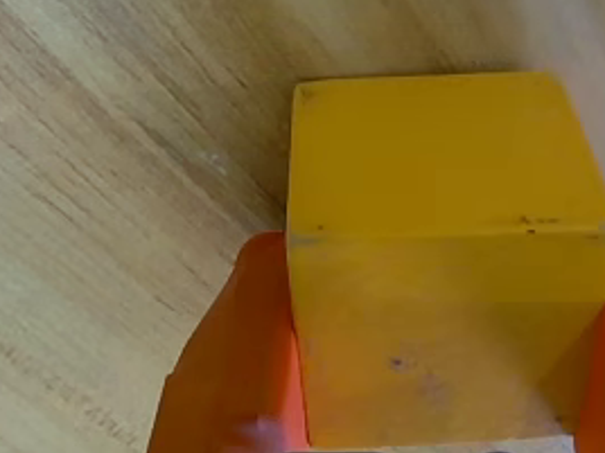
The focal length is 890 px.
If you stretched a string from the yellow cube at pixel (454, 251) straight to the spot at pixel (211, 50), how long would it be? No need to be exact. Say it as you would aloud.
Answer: two inches
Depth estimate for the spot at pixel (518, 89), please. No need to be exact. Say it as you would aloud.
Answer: five inches
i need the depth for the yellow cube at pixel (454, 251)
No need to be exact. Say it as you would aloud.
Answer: four inches
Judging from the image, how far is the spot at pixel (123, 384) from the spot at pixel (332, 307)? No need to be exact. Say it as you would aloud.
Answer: three inches
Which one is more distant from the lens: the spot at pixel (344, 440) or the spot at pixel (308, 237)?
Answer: the spot at pixel (344, 440)
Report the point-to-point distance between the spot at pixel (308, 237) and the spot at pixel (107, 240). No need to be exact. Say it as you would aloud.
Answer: two inches
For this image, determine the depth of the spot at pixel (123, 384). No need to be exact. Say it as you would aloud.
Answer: seven inches
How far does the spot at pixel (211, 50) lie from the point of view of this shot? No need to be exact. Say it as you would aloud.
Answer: five inches
